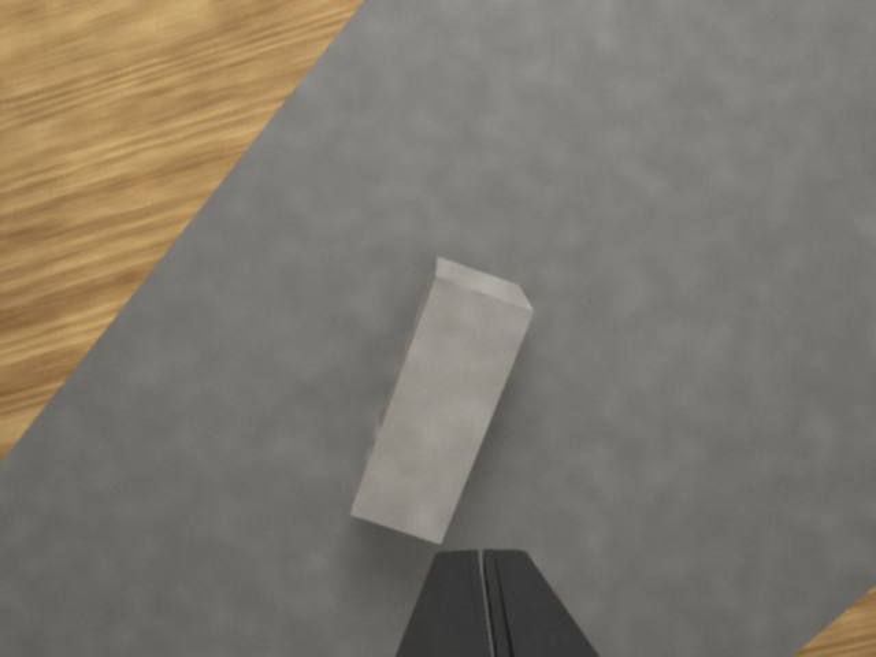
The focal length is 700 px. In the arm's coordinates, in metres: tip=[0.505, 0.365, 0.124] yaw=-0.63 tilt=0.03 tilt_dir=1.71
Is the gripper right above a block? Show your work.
Block: at (441, 400)
Going straight down, the gripper lands at: (467, 421)
Error right in the picture: about -0.009 m
Error up in the picture: about 0.007 m
Picture right, in the arm's axes = (cos(yaw), sin(yaw)) = (cos(-0.63), sin(-0.63)) = (0.808, -0.589)
Picture up, in the arm's axes = (-sin(yaw), cos(yaw)) = (0.589, 0.808)
Move = error right * picture right + error up * picture up = -0.009 * (0.808, -0.589) + 0.007 * (0.589, 0.808) = (-0.003, 0.011) m
Goal = tip + move = (0.505, 0.365) + (-0.003, 0.011) = (0.502, 0.376) m
Length of the move = sqrt((-0.003)^2 + 0.011^2) = 0.011 m
Lined up (within 0.02 m)? 0.011 < 0.02, so yes
